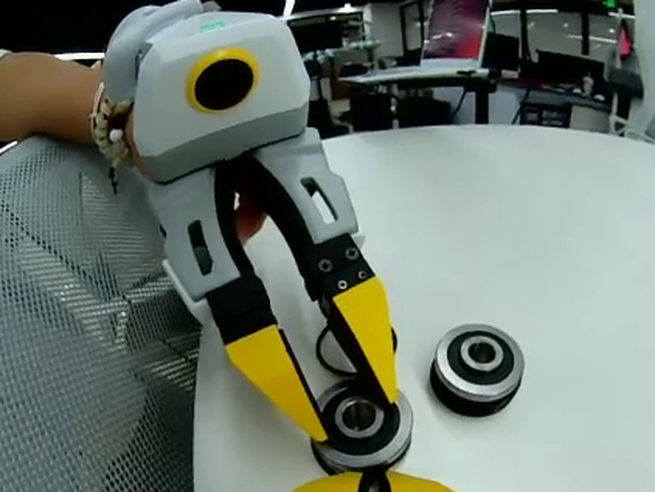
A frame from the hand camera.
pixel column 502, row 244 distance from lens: 229 millimetres
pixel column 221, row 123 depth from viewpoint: 110 millimetres
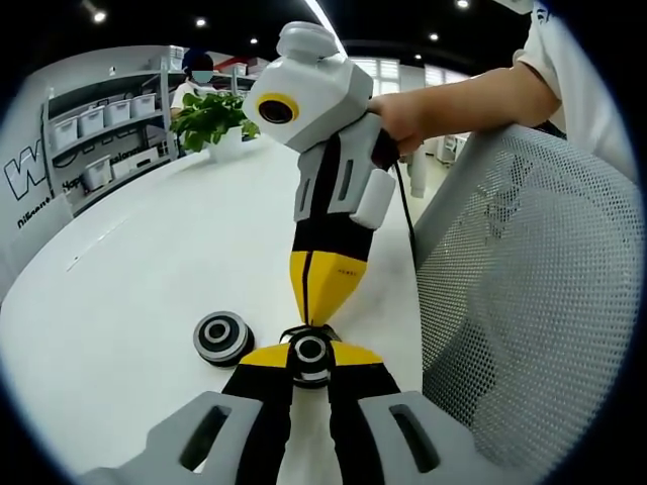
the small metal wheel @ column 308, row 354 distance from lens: 123 millimetres
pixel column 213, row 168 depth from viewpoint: 635 millimetres
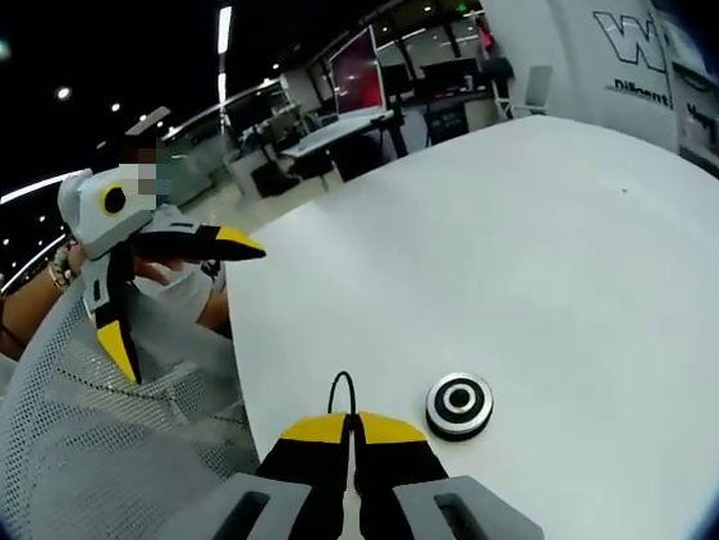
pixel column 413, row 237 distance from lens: 332 millimetres
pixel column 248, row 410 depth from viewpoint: 199 millimetres
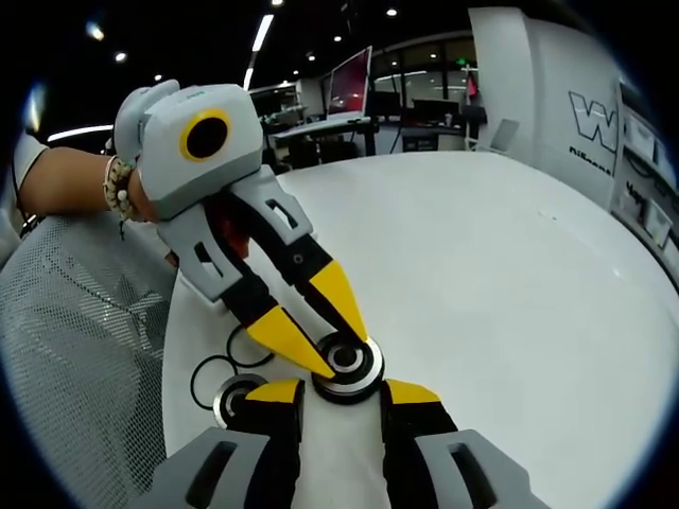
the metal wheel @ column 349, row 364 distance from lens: 116 millimetres
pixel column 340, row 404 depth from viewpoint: 115 millimetres
